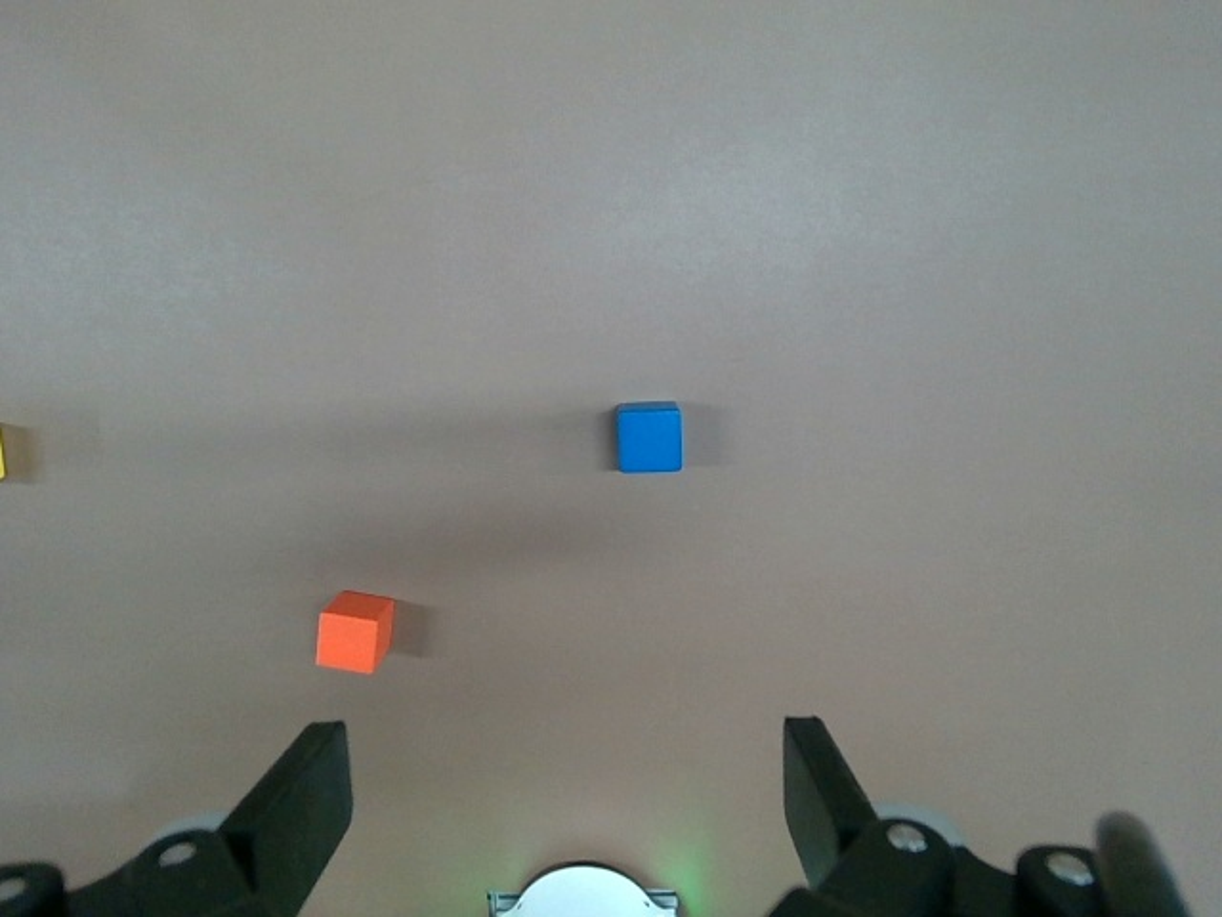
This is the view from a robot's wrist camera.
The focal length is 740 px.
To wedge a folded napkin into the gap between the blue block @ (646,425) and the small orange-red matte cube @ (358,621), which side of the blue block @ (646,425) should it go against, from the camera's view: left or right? Left.
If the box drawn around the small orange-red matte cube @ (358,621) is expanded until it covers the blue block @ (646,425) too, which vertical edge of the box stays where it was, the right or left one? Left.
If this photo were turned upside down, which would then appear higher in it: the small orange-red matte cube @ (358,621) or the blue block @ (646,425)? The small orange-red matte cube.
